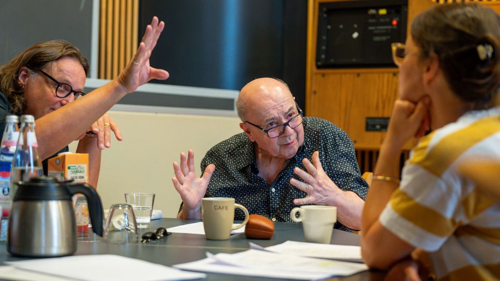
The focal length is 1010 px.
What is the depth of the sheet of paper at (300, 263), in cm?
226.8
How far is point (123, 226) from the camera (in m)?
2.59
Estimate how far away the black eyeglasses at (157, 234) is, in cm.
256.6
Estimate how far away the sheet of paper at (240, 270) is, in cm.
219.5
